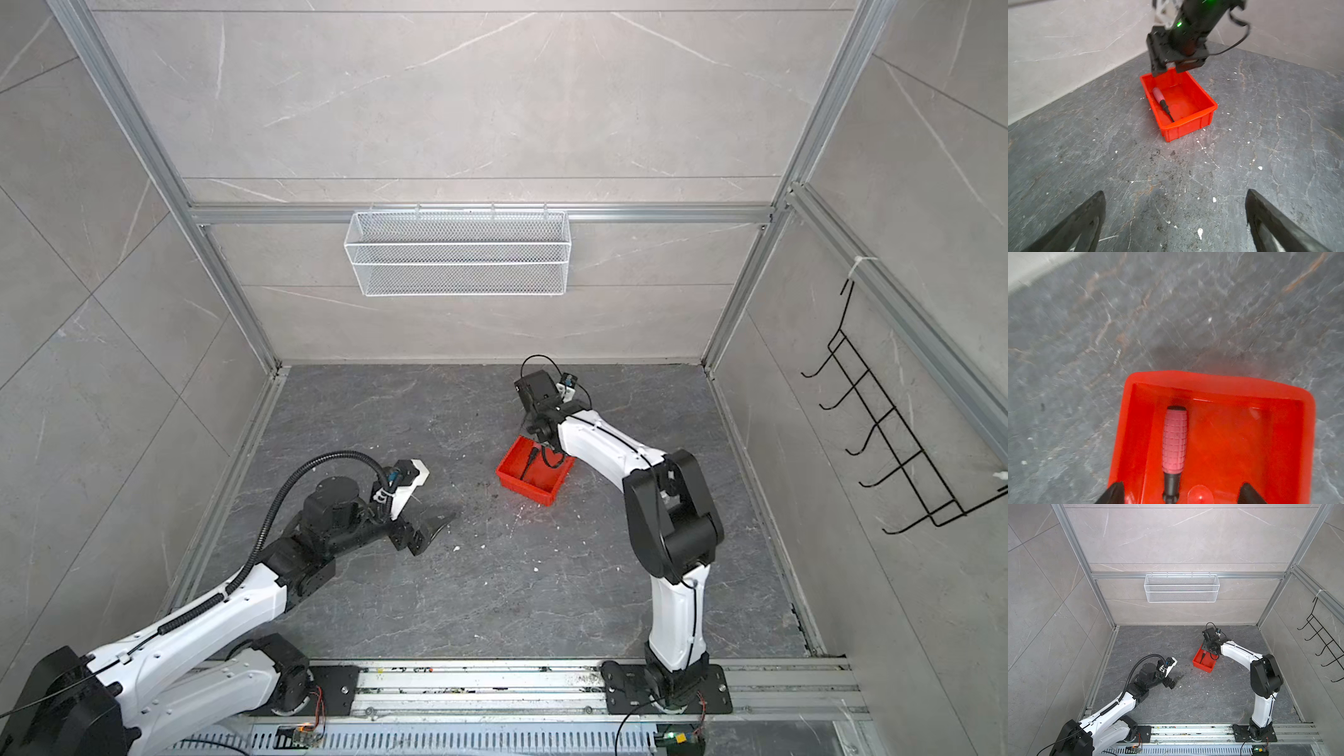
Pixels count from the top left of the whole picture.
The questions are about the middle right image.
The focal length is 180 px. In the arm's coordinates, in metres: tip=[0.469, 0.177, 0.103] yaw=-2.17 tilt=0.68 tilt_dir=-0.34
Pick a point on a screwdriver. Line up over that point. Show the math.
Screwdriver: pixel (1174, 441)
Where the gripper would land: (1200, 458)
Error right in the picture ≈ -0.021 m
Error up in the picture ≈ 0.016 m
Picture right, in the arm's axes = (cos(yaw), sin(yaw)) = (cos(-2.17), sin(-2.17)) = (-0.564, -0.826)
Picture up, in the arm's axes = (-sin(yaw), cos(yaw)) = (0.826, -0.564)
Move = error right * picture right + error up * picture up = -0.021 * (-0.564, -0.826) + 0.016 * (0.826, -0.564) = (0.025, 0.008) m
New position = tip + move = (0.469, 0.177) + (0.025, 0.008) = (0.494, 0.185) m
Distance to move = sqrt(0.025^2 + 0.008^2) = 0.026 m
Already lined up (within 0.02 m)? 0.026 >= 0.02, so no
